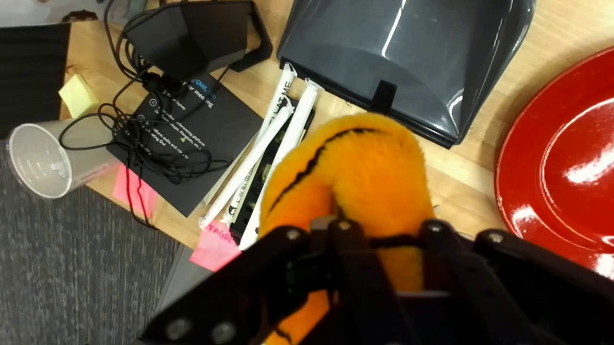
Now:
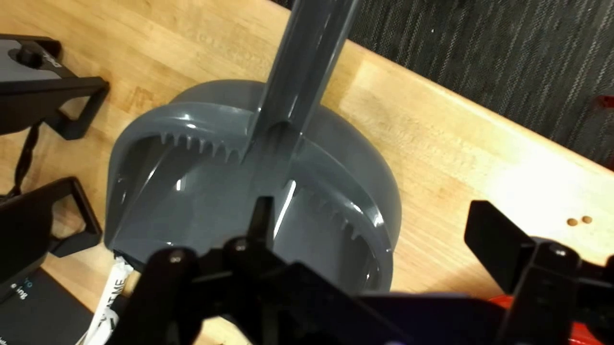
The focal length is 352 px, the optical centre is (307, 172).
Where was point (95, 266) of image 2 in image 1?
[265, 77]
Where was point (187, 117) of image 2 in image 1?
out of view
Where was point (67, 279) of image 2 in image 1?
[242, 91]
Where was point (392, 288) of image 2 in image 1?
[512, 66]
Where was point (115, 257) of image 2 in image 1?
[282, 66]
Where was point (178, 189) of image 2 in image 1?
out of view
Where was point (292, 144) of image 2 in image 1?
out of view
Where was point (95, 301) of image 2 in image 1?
[265, 107]
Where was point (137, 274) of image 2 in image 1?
[299, 82]
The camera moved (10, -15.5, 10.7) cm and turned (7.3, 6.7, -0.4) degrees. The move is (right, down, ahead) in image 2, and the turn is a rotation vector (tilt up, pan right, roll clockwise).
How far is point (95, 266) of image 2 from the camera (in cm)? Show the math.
Match in image 1: (265, 77)
Lens distortion: small
With the camera's turn undone = (265, 77) rotated by (-7.3, -6.7, 0.4) degrees = (225, 122)
Disparity in y = 122 - 266 = -144 px
Pixels from centre = 122 - 172 = -50 px
Depth = (focal length × move down - pixels from centre × move ahead) / disparity = (352 × (-15.5) - (-50) × 10.7) / (-144) = (-5456 - (-535)) / (-144) = -4921 / (-144) = 34.2 cm
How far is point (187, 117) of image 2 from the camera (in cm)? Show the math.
Match in image 1: out of view, so can't triangulate
Depth ≈ 20.6 cm
